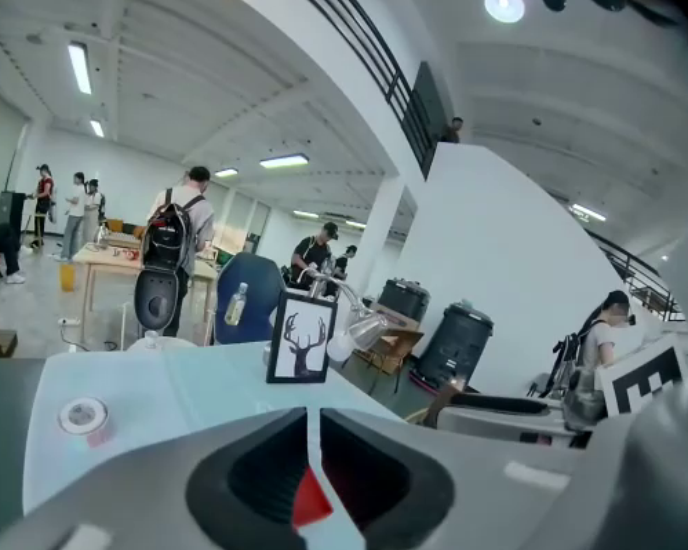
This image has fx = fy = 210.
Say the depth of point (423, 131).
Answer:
3.08 m
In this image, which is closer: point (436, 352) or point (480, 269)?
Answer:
point (436, 352)
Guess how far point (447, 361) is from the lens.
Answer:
2.16 m
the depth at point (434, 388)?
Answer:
2.15 m
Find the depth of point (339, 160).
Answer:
3.14 m
